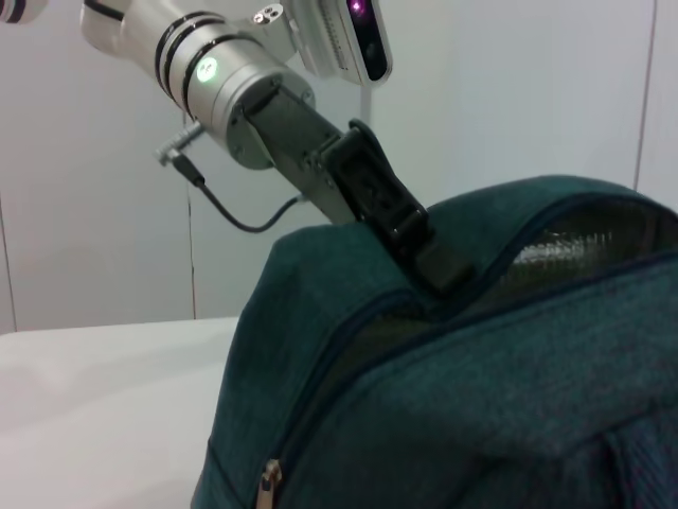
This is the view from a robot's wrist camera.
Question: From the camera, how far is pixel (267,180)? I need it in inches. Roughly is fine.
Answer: About 55 inches.

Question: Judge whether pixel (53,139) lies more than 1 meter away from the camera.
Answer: Yes

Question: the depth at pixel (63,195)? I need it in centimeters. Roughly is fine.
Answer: Depth: 132 centimeters.

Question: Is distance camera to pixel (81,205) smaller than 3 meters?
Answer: Yes

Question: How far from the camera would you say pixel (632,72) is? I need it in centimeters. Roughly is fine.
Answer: 51 centimeters, roughly.

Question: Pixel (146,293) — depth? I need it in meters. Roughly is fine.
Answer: Estimated at 1.44 meters.

